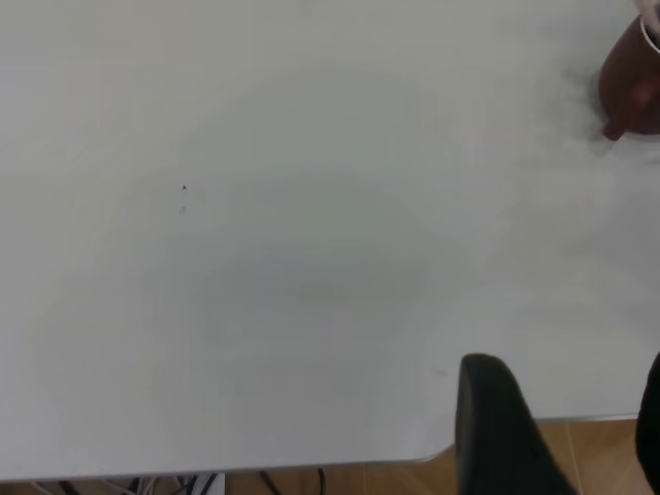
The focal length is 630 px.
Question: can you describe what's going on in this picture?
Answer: a mostly bare white tabletop is seen from above, with a dark red mug cut off at the upper right edge. dark gripper fingers poke in at the lower right. past the table's near edge there's a brown tiled-looking floor and some cables.

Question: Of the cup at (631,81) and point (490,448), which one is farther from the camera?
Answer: cup at (631,81)

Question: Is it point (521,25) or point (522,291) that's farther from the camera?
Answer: point (521,25)

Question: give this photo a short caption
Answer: nearly empty white table seen from above

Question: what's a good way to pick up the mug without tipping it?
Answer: grip its handle and keep it upright

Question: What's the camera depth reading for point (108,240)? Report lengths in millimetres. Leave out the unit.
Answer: 516

